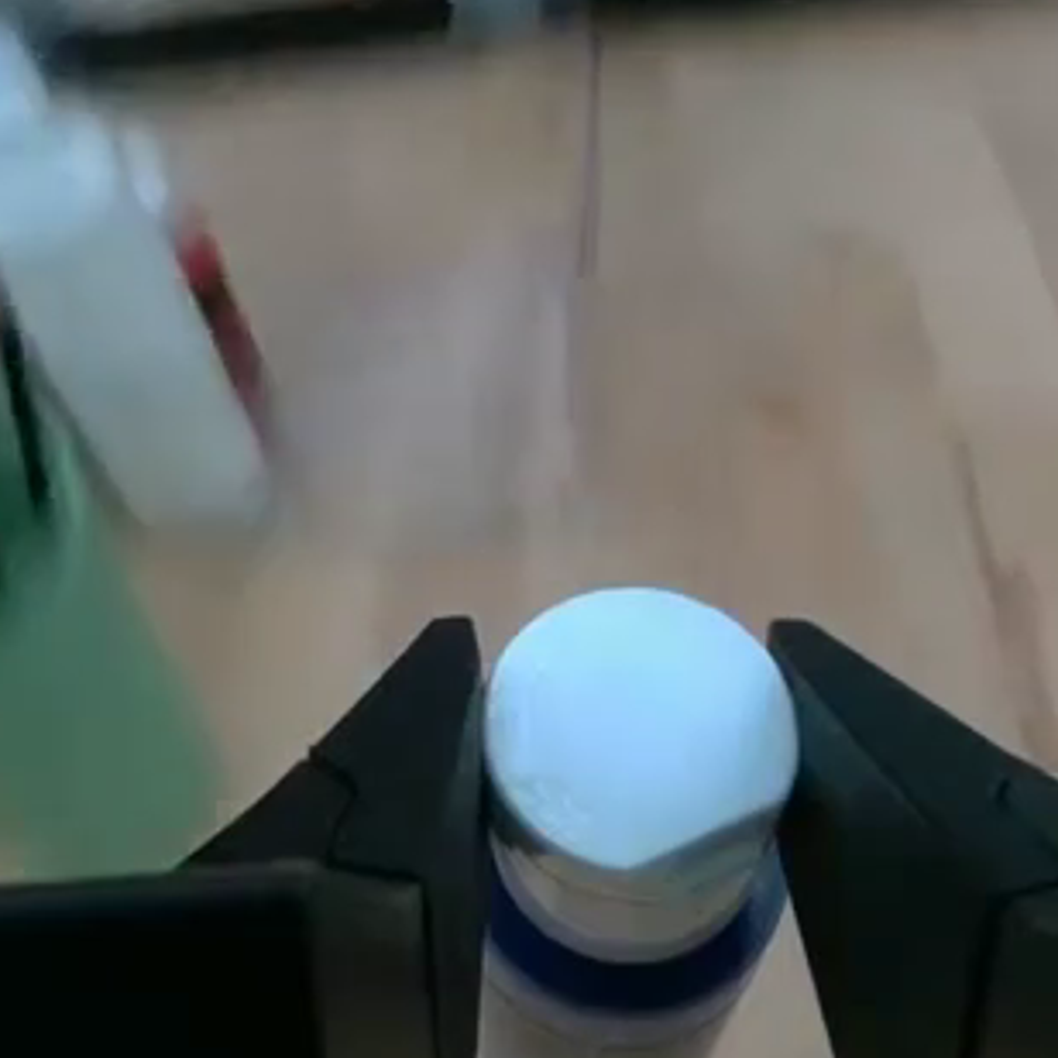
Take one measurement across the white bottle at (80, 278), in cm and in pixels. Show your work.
Physical size ≈ 4.7 cm
Endpoints: (10, 304), (172, 246)
Size in pixels = √((172 - 10)² + (304 - 246)²) = 172 px
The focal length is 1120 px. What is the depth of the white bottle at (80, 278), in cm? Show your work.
Distance = focal length × physical size / size in pixels = 1120 × 4.7 / 172 = 30.6 cm
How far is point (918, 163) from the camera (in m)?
0.468
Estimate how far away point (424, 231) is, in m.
0.491
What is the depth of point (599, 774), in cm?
8.3
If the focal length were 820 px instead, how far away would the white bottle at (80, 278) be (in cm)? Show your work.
Distance = focal length × physical size / size in pixels = 820 × 4.7 / 172 = 22.4 cm
